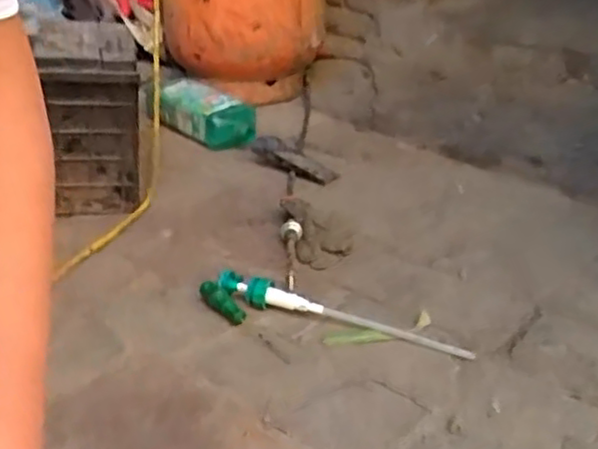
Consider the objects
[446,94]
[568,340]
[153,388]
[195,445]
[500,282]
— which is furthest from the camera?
[446,94]

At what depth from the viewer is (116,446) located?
22.04 inches

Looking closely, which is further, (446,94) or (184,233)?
(446,94)

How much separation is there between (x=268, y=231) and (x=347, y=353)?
27.7cm

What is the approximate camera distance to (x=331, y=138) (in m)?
1.31

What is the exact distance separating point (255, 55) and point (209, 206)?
0.41 meters

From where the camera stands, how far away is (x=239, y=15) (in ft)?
4.26

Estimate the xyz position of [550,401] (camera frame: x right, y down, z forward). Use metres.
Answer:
(0.231, 0.164, 0.645)

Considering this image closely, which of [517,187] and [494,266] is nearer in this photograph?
[494,266]

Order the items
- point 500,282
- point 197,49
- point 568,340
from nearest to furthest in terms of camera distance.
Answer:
point 568,340 → point 500,282 → point 197,49

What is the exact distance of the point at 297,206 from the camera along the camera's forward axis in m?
0.97

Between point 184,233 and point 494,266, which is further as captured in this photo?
point 184,233

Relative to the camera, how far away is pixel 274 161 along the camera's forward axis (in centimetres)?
114.1

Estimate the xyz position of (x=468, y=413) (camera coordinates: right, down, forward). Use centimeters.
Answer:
(15.1, 17.0, 62.1)

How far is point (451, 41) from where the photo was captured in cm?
157.9

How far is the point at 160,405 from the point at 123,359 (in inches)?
3.62

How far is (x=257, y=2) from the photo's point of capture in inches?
51.10

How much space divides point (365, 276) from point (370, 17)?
101.1 centimetres

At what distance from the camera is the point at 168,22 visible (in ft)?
4.50

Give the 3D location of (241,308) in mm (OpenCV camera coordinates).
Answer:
(-62, 91, 747)

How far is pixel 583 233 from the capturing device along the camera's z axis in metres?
0.99

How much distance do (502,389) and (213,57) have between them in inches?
34.49

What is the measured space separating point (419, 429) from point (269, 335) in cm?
18.6
